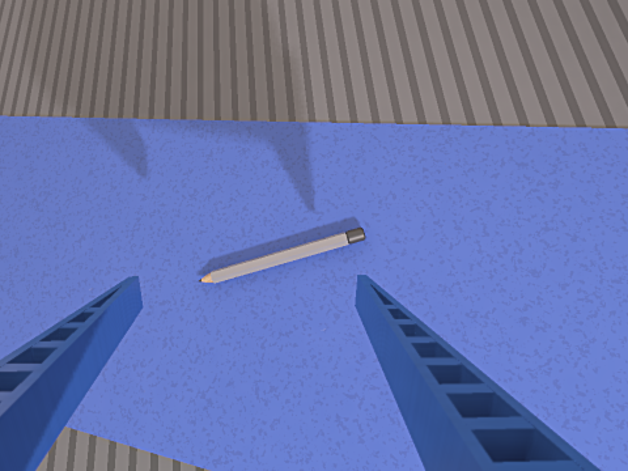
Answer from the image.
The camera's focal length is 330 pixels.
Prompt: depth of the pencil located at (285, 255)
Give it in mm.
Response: ~202 mm.

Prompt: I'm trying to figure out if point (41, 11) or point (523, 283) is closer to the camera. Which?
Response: Point (523, 283).

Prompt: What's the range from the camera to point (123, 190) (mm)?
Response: ~239 mm.

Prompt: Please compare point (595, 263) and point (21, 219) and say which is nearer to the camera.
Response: Point (595, 263).

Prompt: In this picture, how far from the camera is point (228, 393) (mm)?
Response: ~191 mm.

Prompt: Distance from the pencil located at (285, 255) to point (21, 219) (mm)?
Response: ~223 mm.

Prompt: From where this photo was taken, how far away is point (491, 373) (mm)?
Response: ~181 mm.

